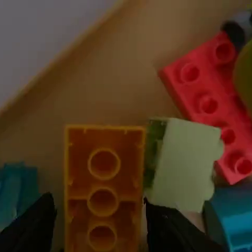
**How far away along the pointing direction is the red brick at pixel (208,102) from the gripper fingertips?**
0.7 in.

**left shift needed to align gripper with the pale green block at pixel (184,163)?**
No.

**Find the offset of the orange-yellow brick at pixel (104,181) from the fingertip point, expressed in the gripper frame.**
Right 0.1 in, up 0.7 in, back 0.3 in.

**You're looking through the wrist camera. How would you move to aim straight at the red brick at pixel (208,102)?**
Right 1.9 in, up 1.7 in.

